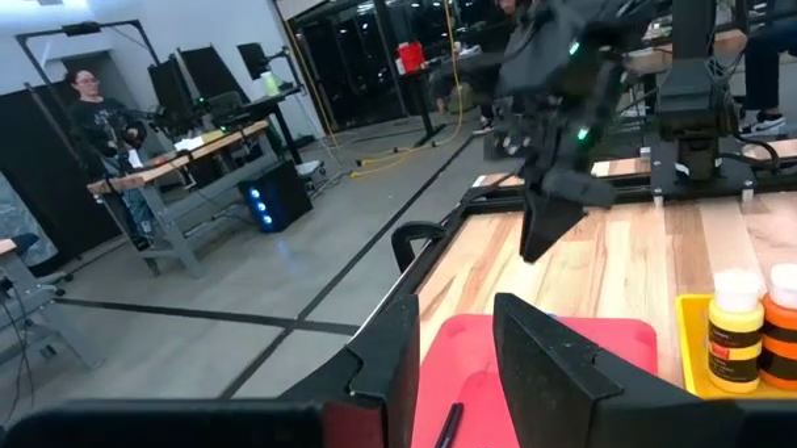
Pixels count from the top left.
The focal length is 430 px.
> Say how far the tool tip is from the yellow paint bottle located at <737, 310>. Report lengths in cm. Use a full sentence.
The yellow paint bottle located at <737, 310> lies roughly 29.5 cm from the fingertips.
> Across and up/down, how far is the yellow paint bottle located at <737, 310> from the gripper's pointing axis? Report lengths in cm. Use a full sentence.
Aligning the claw with the yellow paint bottle located at <737, 310> in the gripper frame takes 21.8 cm to the right and 9.7 cm down.
